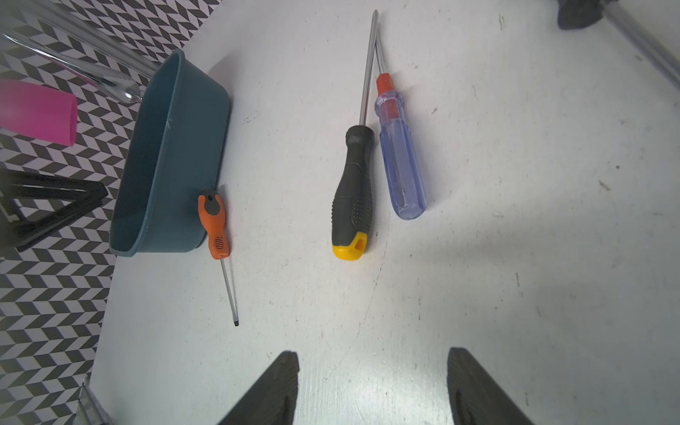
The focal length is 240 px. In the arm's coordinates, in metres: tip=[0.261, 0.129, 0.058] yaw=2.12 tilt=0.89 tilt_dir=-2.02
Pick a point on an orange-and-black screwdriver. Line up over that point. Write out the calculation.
Orange-and-black screwdriver: at (215, 224)
Spot straight below the gripper: (413, 337)
Error right in the picture: about -0.221 m
Error up in the picture: about 0.086 m
Picture right, in the arm's axes = (cos(yaw), sin(yaw)) = (cos(2.12), sin(2.12)) = (-0.522, 0.853)
Picture up, in the arm's axes = (-sin(yaw), cos(yaw)) = (-0.853, -0.522)
Move = error right * picture right + error up * picture up = -0.221 * (-0.522, 0.853) + 0.086 * (-0.853, -0.522) = (0.042, -0.233) m
Goal = tip + move = (0.261, 0.129) + (0.042, -0.233) = (0.303, -0.104) m
Distance to move = sqrt(0.042^2 + (-0.233)^2) = 0.237 m
Lined up to begin with (within 0.02 m)? 0.237 >= 0.02, so no
